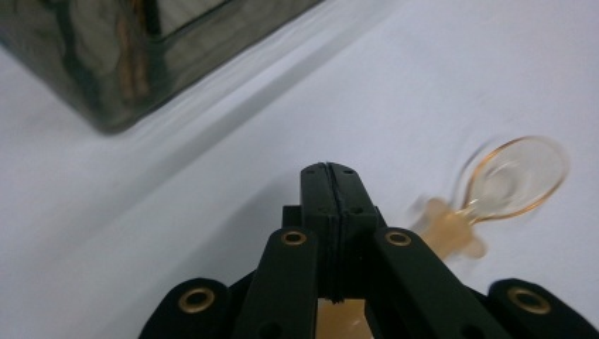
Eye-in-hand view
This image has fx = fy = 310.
Estimate depth: the spoon located at (495, 185).
13.9 centimeters
Depth of the spot at pixel (523, 91) from the viewer?
15.9 centimeters
From the camera, how far is the spot at pixel (370, 242)?
7.3 centimeters
Report the depth value at the spot at pixel (327, 245).
7.9 centimeters
